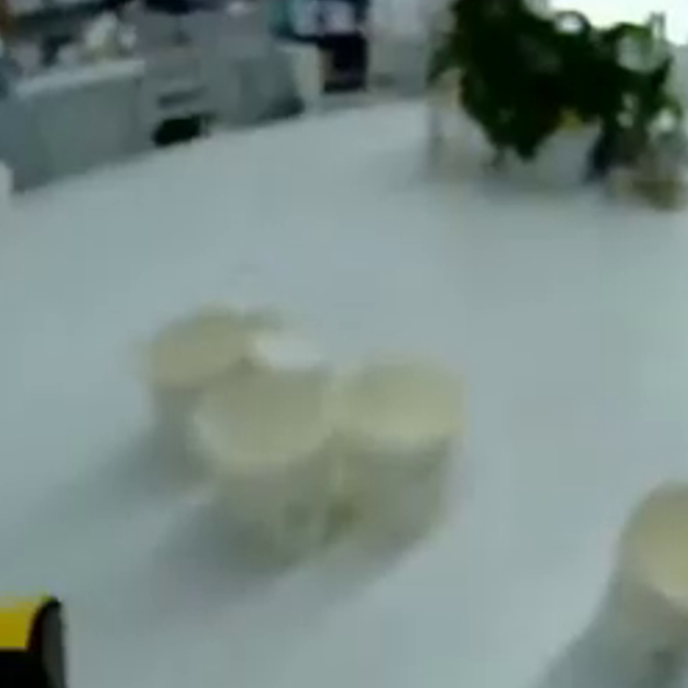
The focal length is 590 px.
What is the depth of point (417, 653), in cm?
26.9
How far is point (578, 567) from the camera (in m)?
0.31
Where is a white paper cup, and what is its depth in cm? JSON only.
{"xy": [400, 411], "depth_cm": 30.4}
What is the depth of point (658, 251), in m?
0.69
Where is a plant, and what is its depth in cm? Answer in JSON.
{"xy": [536, 73], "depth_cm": 70.7}
